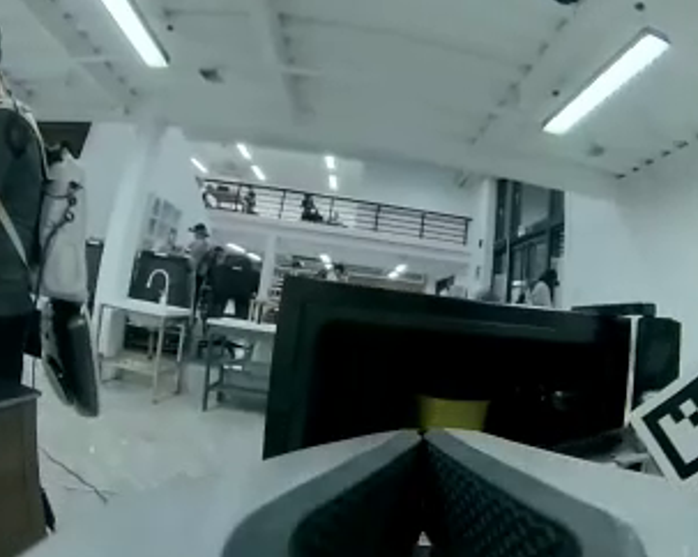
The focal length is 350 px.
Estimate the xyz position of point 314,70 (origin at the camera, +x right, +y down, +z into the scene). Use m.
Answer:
(-0.353, -1.758, 2.694)

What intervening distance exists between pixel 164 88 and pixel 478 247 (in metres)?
4.30

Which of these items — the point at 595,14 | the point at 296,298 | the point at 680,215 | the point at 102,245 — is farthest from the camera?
the point at 102,245

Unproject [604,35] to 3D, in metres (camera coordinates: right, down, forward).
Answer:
(1.669, -1.675, 1.608)

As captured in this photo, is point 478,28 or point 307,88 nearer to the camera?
point 478,28

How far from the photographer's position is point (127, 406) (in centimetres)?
282.3

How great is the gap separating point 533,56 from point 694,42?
122.3 centimetres

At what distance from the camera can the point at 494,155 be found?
3576mm

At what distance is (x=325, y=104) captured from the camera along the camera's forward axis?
3.36 meters

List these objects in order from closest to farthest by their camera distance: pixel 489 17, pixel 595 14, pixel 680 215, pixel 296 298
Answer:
1. pixel 296 298
2. pixel 595 14
3. pixel 489 17
4. pixel 680 215

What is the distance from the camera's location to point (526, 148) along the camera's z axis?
3388mm

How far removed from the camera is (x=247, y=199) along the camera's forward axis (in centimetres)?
439.7

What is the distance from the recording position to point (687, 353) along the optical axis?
7.916 ft

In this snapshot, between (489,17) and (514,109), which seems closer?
(489,17)

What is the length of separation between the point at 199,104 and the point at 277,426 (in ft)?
13.94

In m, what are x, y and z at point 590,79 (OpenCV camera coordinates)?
(1.544, -1.326, 1.698)

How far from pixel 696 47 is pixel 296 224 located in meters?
4.39

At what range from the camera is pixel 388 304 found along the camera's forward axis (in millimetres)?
325

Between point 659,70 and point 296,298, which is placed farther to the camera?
point 659,70

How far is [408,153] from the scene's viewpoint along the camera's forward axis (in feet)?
11.82

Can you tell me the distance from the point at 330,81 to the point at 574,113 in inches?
85.55

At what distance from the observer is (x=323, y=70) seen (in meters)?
2.73

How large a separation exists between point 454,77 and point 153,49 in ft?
8.03
